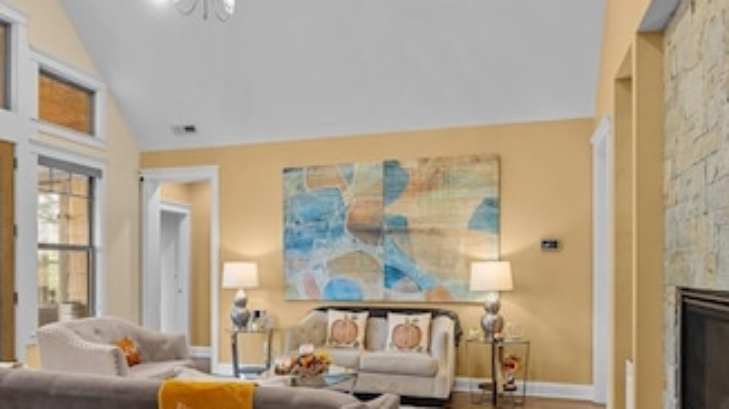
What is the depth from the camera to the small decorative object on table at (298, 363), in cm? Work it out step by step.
Edges: (273, 366), (331, 366)
True span across the line of sight ≈ 37.7 cm
Apparent span = 331 - 273 = 58 px
Focal length ≈ 570 px
Depth = focal length · true span / apparent span = 570 · 37.7 / 58 = 370.5 cm
